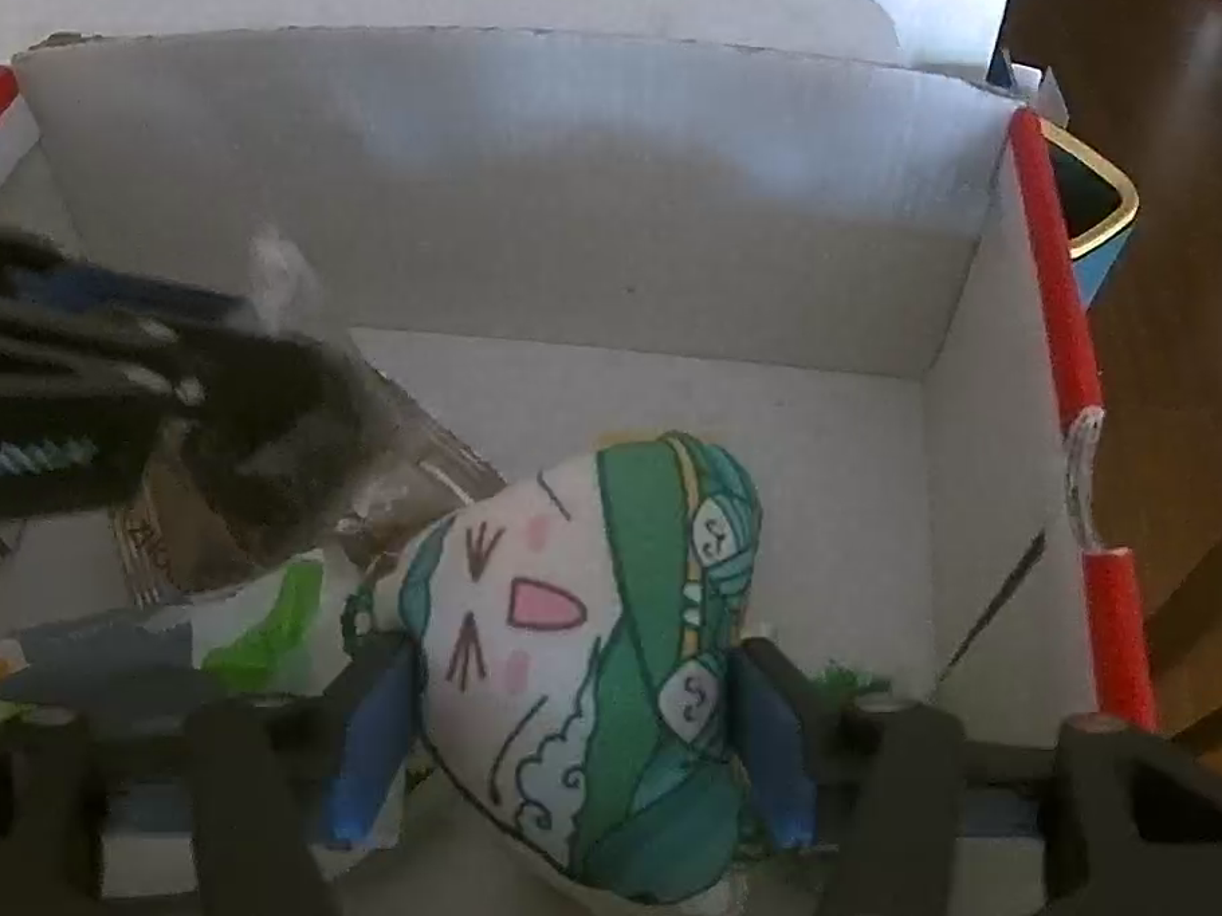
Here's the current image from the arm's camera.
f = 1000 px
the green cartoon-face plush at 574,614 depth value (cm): 13.1
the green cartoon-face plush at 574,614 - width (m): 0.049
